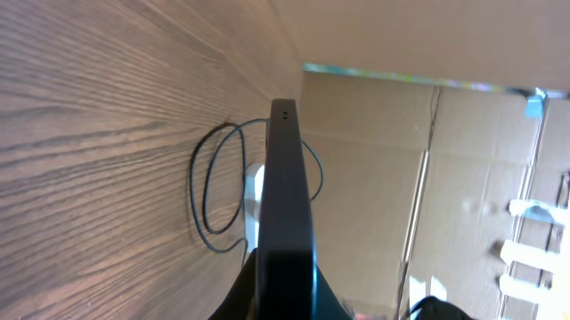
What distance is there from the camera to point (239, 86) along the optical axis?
44.9 centimetres

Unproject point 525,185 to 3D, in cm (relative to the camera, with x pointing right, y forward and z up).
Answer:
(72.5, 86.5, -7.5)

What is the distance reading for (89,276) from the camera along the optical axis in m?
0.22

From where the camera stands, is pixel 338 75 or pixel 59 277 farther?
pixel 338 75

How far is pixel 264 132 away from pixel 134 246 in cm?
39.5

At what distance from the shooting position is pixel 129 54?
226mm

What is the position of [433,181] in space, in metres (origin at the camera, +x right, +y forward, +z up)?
(0.471, 0.922, -0.068)

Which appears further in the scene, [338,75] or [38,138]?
[338,75]

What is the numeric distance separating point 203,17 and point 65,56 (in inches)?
6.97

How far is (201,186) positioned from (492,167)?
90.0 cm

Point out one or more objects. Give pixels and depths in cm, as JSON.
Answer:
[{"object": "phone", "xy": [287, 196], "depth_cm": 7.7}]

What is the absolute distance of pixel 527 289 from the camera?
2.886ft

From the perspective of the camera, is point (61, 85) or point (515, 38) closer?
point (61, 85)

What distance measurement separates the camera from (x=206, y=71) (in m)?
0.34

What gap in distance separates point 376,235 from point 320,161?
31.0 cm

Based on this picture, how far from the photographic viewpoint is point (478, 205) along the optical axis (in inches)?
35.30

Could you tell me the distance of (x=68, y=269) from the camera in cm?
20.1

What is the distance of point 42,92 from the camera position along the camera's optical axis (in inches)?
6.57
